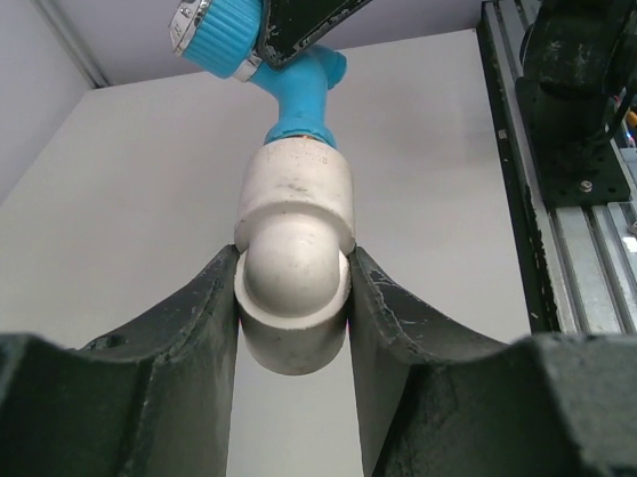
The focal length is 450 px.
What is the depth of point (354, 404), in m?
0.346
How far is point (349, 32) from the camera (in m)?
0.740
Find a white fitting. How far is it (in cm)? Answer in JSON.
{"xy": [295, 226], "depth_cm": 12.0}
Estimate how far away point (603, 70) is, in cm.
35.5
